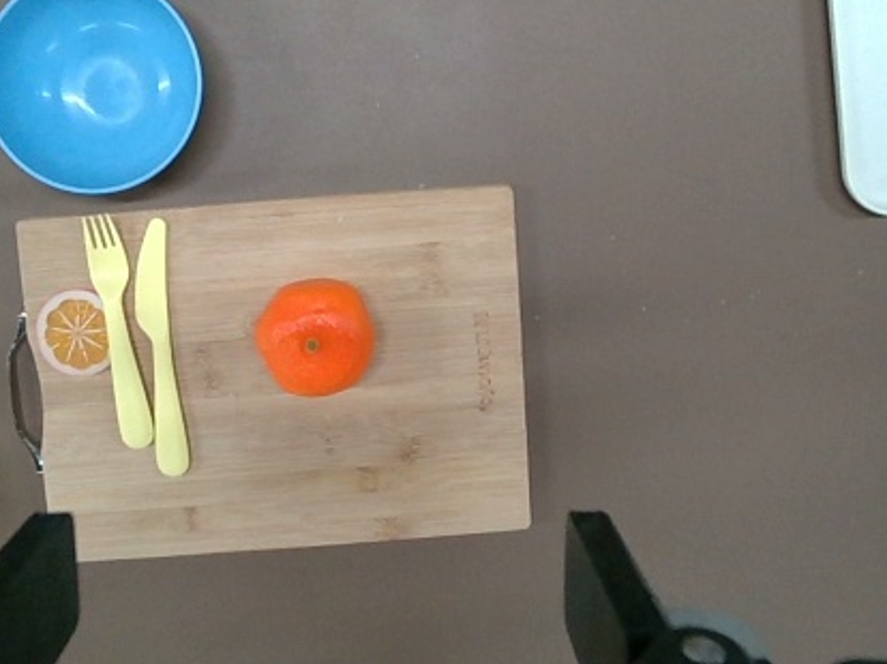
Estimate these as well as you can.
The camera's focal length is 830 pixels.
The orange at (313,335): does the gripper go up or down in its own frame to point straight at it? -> down
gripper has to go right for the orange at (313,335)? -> nope
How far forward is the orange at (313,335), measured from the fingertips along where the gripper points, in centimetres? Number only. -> 32.7
